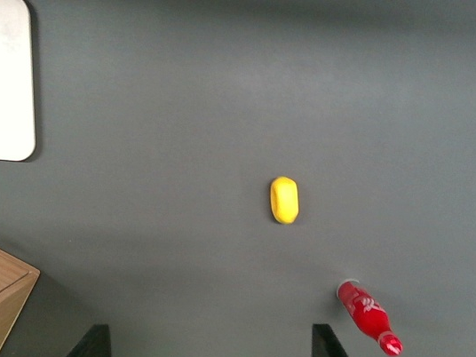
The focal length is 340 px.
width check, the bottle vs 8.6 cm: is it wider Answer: nope
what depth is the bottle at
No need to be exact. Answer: 55 cm
